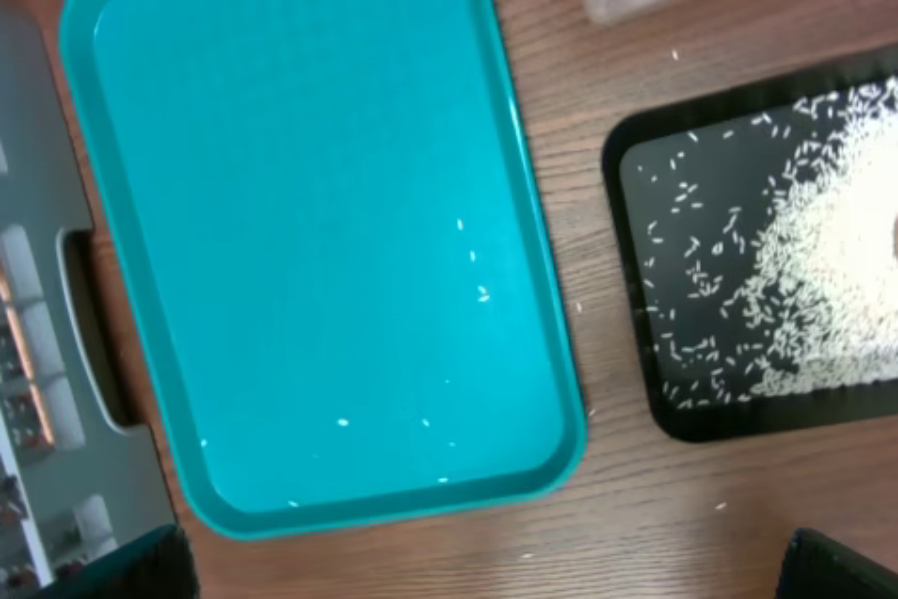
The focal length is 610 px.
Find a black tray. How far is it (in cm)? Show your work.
Pixel: (663, 129)
Edge pixels: (843, 61), (896, 411)
Span in the image = sqrt((896 - 843)^2 + (411 - 61)^2) = 354 px
Real span ≈ 20.3 cm
Distance = focal length * real span / span in the image = 610 * 20.3 / 354 = 35.0 cm
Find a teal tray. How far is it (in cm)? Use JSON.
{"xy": [304, 134], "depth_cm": 41.1}
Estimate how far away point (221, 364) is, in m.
0.45
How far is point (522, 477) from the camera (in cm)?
41.0
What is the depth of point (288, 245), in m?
0.42
